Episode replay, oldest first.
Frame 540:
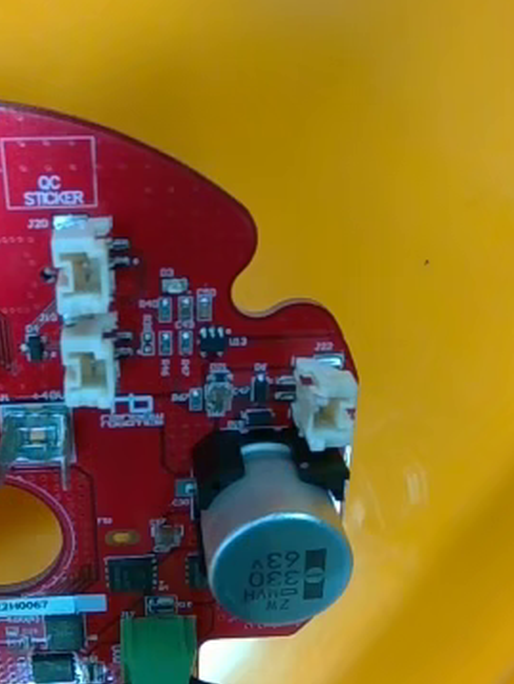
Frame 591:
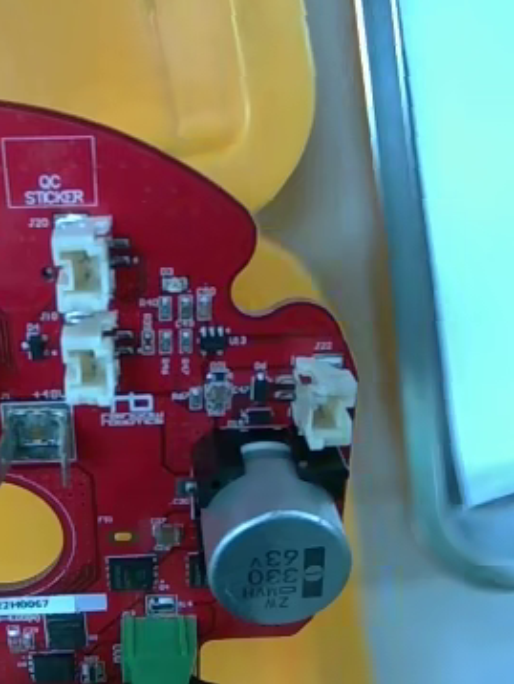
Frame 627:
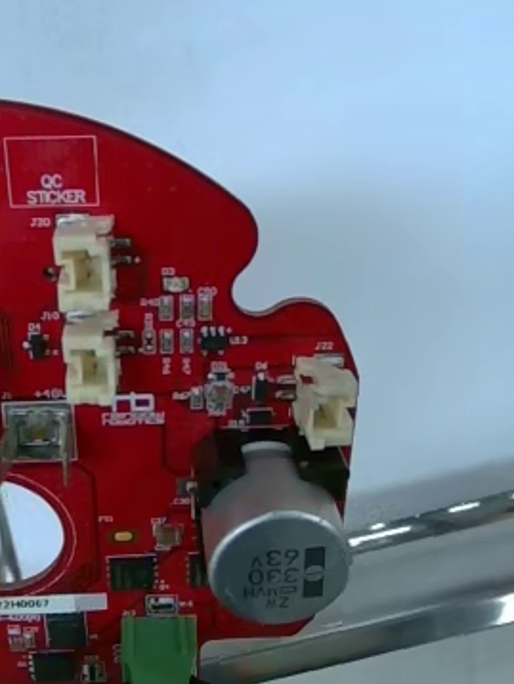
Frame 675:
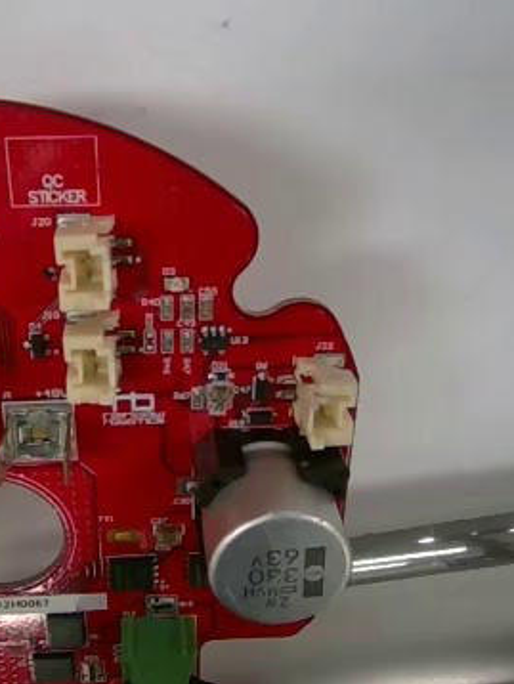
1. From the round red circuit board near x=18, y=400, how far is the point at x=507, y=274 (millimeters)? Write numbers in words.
Eighty-one millimetres.
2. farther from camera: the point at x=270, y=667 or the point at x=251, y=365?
The point at x=270, y=667.
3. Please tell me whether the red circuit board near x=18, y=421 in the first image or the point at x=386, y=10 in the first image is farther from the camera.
The point at x=386, y=10 in the first image.
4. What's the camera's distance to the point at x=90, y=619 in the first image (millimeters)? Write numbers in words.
One hundred nine millimetres.
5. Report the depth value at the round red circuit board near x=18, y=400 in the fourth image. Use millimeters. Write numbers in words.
Ninety-five millimetres.
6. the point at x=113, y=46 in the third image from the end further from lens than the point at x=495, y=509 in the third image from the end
No.
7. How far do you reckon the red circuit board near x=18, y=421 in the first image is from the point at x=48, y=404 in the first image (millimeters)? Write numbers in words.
Five millimetres.
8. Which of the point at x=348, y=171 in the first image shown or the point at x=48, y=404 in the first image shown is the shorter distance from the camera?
The point at x=48, y=404 in the first image shown.
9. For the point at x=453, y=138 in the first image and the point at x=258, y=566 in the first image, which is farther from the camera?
The point at x=453, y=138 in the first image.
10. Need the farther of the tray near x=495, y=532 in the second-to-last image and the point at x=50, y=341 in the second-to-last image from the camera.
The tray near x=495, y=532 in the second-to-last image.
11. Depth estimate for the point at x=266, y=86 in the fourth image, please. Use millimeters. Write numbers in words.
One hundred seven millimetres.
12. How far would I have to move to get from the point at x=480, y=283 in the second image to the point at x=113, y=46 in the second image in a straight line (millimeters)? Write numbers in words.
One hundred thirty-eight millimetres.
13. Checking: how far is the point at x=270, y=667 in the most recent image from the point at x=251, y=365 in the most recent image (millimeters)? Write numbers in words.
Sixty-five millimetres.
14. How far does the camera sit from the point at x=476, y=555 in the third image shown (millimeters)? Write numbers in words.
Two hundred twenty-seven millimetres.
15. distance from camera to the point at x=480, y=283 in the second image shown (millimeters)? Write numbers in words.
Two hundred fifty-five millimetres.
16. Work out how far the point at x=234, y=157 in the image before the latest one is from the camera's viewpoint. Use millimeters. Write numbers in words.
One hundred ninety-one millimetres.
